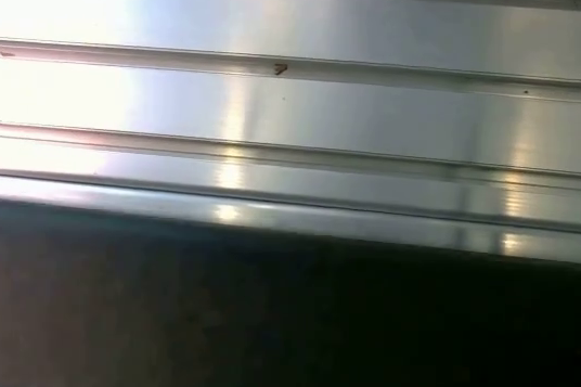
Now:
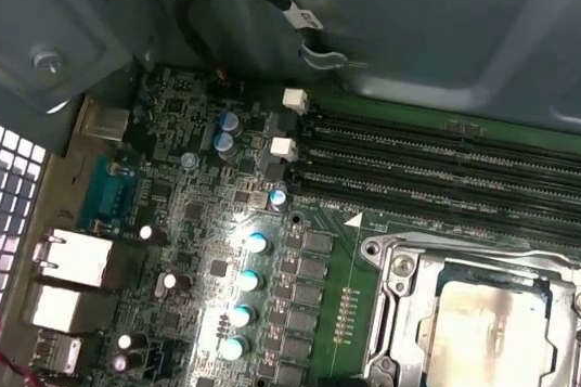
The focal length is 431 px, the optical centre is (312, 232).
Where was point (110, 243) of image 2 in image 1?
out of view
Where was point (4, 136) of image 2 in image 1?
out of view
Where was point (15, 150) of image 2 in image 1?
out of view
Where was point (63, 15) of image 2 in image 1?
out of view
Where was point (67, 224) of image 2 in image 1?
out of view
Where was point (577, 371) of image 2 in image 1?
out of view
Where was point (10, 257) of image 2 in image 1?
out of view
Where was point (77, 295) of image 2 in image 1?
out of view
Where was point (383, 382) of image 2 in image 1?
out of view
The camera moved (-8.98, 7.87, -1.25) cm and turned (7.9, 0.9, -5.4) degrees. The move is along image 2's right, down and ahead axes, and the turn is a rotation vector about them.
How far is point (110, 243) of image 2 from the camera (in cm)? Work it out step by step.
In image 1: out of view, so can't triangulate
Estimated depth: about 14.9 cm
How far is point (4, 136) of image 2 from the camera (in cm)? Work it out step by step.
In image 1: out of view, so can't triangulate
Estimated depth: about 12.9 cm
